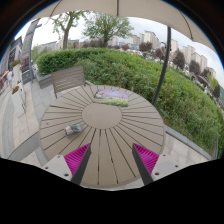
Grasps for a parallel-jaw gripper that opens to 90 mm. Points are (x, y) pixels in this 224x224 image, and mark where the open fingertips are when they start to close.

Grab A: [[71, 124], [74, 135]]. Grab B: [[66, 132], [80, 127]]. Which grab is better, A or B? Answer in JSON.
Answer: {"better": "A", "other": "too_narrow"}

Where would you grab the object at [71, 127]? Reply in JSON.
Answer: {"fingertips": [[71, 124], [74, 136]]}

